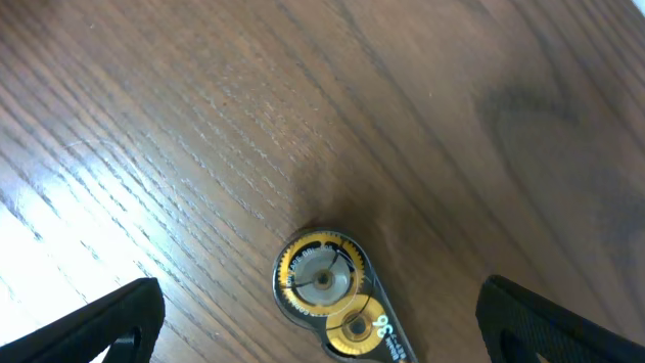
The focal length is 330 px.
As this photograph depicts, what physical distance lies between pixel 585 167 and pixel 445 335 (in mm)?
117

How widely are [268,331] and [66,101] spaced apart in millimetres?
146

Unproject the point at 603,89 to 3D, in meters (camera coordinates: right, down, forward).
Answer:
(0.149, -0.049, 0.176)

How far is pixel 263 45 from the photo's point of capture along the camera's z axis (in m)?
0.16

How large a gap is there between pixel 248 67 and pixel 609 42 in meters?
0.19

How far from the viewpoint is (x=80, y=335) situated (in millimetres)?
64

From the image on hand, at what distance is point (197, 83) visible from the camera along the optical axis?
157 millimetres

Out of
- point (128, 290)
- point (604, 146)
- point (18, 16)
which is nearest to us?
point (128, 290)

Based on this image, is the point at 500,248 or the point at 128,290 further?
the point at 500,248

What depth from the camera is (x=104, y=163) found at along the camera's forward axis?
0.15m

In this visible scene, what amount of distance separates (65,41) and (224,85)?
0.07m

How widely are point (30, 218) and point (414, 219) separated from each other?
0.607 feet

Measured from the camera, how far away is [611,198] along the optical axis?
0.587 feet

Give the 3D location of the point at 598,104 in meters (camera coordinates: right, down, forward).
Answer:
(0.147, -0.041, 0.176)

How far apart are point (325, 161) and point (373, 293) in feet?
0.22

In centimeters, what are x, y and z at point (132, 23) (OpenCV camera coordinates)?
(-9.0, -7.5, 15.4)

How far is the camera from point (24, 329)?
6.05 inches

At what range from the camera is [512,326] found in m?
0.08

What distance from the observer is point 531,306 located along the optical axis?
7.3cm

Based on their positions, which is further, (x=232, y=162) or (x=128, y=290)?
(x=232, y=162)

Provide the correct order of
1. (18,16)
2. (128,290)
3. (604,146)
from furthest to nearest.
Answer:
(604,146) > (18,16) > (128,290)

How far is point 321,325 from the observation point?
15.5 centimetres
